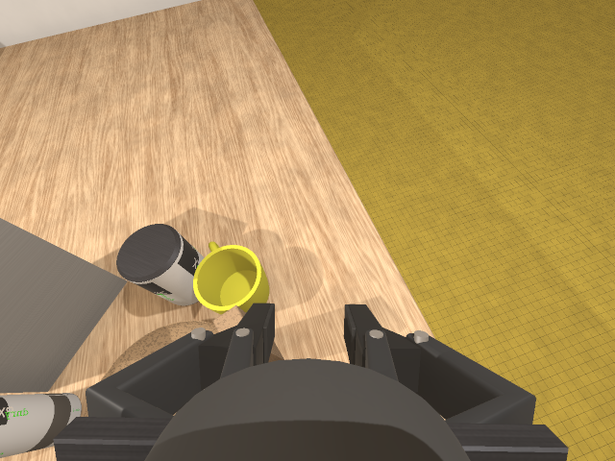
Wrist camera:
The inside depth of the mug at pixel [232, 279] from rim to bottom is 0.065 m.
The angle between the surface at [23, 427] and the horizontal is 90°.
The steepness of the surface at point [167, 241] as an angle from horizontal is 0°.
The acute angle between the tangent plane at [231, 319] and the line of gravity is 90°.
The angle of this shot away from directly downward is 30°.
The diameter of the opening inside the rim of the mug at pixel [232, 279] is 0.073 m.
